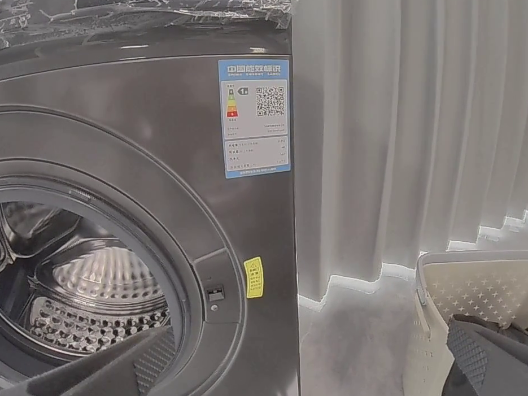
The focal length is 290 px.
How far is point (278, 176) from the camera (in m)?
0.29
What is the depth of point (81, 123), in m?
0.21
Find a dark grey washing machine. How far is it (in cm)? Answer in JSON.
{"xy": [62, 122], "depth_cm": 20.5}
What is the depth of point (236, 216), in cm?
29.0
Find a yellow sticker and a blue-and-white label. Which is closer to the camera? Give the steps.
Yellow sticker: at (254, 267), depth: about 31.5 cm
Blue-and-white label: at (254, 86), depth: about 25.8 cm
Depths: 25.8 < 31.5
Answer: blue-and-white label
